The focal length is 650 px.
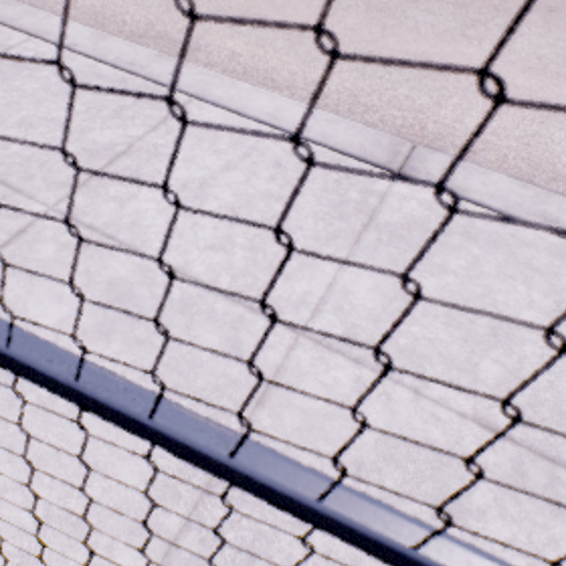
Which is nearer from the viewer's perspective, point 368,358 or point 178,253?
point 368,358

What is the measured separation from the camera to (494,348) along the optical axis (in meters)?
2.73

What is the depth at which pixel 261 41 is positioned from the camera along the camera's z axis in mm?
4893

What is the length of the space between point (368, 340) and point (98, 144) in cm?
168

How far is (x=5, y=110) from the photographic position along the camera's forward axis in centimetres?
329

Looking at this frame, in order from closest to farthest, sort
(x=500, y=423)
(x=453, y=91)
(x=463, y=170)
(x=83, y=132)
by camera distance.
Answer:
(x=500, y=423) < (x=83, y=132) < (x=463, y=170) < (x=453, y=91)

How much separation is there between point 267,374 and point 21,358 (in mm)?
1875

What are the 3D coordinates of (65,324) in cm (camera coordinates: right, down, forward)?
(-83, 14, 242)

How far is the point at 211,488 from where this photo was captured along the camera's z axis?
2.13 m

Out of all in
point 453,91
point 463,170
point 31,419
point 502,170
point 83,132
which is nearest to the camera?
point 31,419

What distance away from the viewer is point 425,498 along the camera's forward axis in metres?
2.25

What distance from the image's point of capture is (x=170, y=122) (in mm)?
3454

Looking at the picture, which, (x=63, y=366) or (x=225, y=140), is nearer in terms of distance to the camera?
(x=63, y=366)

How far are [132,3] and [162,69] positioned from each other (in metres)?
1.74

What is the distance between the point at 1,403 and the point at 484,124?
85.9 inches

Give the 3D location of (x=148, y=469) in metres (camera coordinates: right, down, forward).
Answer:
(-0.44, 0.56, 2.12)

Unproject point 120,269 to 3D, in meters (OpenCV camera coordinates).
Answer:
(-0.69, -0.07, 2.66)

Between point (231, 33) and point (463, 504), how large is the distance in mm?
3879

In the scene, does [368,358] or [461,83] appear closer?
[368,358]

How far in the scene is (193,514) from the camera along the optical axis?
2.06 metres

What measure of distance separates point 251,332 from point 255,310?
0.37 ft

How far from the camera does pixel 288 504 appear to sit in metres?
0.57

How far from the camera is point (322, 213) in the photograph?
3126 mm
